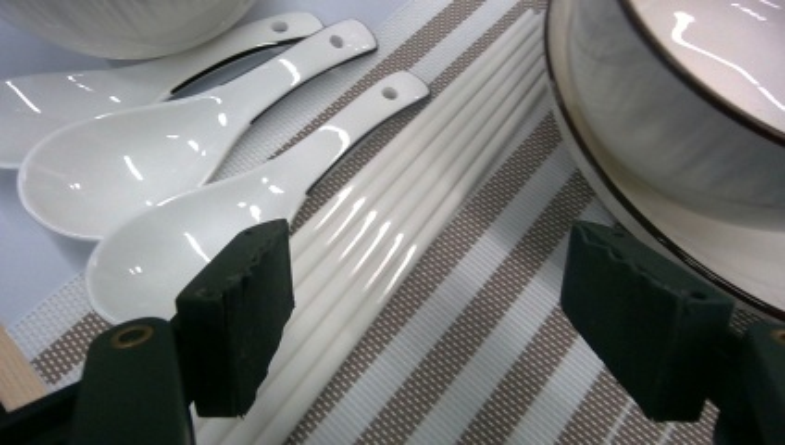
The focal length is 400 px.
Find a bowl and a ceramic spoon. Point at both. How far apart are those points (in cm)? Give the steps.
Bowl: at (104, 28), depth: about 12.1 cm
Ceramic spoon: at (128, 158), depth: about 13.7 cm
Difference across the image: about 3.7 cm
Depth difference = 13.7 - 12.1 = 1.6 cm
Total distance = sqrt(difference across the image^2 + depth difference^2) = sqrt(3.7^2 + 1.6^2) = 4.0 cm
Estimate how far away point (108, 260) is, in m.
0.120
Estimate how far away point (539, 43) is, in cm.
17.6
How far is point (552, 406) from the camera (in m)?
0.124
